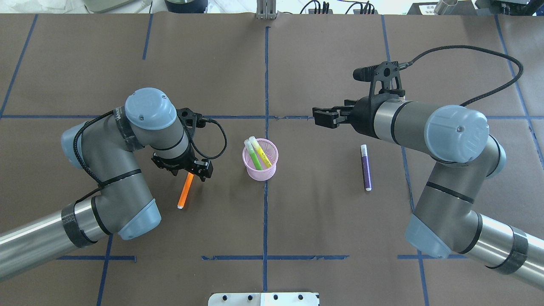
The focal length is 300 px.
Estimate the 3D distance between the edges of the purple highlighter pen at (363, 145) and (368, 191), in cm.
13.5
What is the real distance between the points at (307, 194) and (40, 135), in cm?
79.2
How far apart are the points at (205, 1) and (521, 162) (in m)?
1.18
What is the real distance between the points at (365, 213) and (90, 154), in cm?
65.1
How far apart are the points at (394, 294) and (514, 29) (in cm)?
98.8
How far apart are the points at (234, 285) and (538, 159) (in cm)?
92.1
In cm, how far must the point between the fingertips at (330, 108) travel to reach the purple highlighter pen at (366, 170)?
25.1
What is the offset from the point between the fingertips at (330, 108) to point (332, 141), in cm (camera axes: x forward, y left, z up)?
19.0, -4.3, -7.0
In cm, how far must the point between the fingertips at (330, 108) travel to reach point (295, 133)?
22.0
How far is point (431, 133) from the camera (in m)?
0.41
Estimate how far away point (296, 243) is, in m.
0.77
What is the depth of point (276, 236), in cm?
77.7
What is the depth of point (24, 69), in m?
0.94
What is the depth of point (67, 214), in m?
0.49
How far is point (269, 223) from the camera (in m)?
0.79
